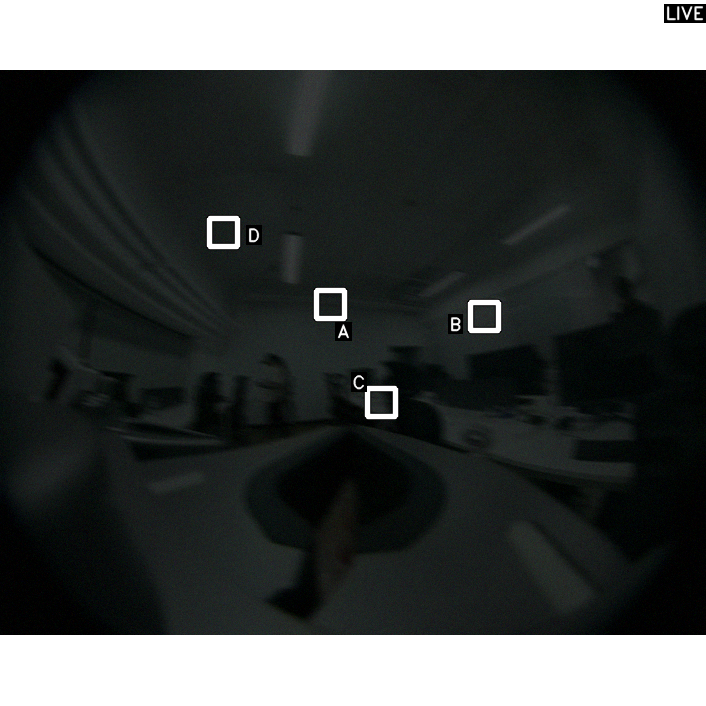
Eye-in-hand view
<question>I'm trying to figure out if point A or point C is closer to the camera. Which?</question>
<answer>Point C</answer>
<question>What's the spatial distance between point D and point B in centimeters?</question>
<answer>499 cm</answer>
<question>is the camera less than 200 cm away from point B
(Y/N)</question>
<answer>N</answer>
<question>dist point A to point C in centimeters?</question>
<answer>284 cm</answer>
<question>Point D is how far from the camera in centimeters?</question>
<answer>193 cm</answer>
